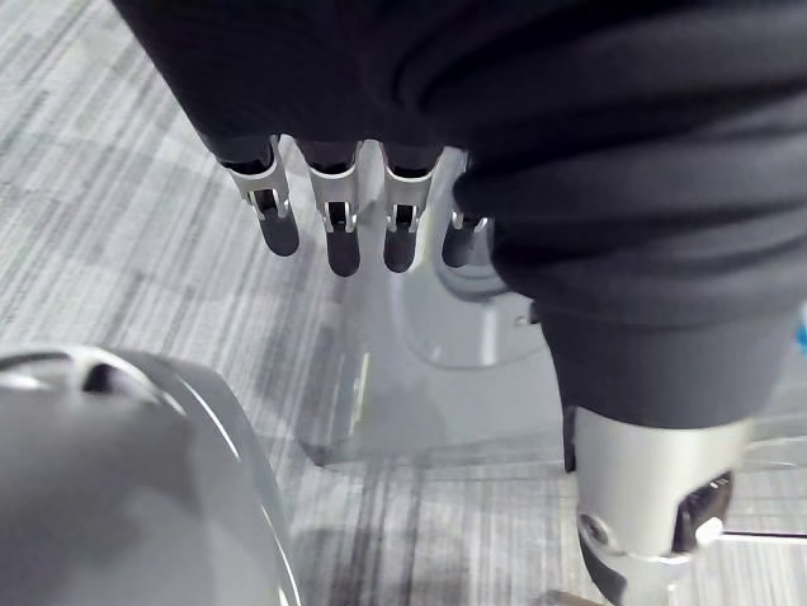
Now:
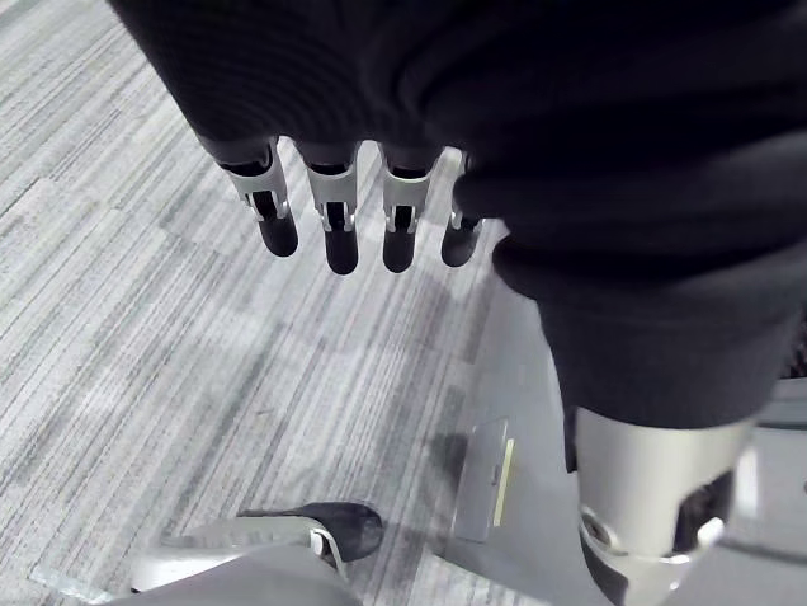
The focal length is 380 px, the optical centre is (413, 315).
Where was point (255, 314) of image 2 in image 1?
[110, 265]
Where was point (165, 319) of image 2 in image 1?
[2, 274]
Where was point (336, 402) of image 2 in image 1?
[210, 345]
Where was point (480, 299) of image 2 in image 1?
hidden
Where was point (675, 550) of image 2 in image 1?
on the gripper
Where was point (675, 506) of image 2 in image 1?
on the gripper
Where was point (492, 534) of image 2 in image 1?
[356, 427]
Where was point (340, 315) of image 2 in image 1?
[207, 264]
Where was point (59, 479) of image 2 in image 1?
out of view
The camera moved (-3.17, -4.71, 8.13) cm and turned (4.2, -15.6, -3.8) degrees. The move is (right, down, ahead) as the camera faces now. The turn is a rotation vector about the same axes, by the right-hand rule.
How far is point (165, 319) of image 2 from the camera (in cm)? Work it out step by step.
In image 1: (2, 274)
Lens distortion: small
Corrected for the turn = (2, 274) rotated by (-4.2, 15.6, 3.8) degrees = (182, 289)
Parallax in y = 289 - 319 = -30 px
Pixels from centre = 289 - 315 = -26 px
Depth = (focal length × move down - pixels from centre × move ahead) / parallax = (380 × (-4.71) - (-26) × 8.13) / (-30) = (-1789.8 - (-211.38)) / (-30) = -1578.42 / (-30) = 52.6 cm
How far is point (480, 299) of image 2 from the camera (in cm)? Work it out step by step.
In image 1: hidden, so can't triangulate
Depth ≈ 64.2 cm
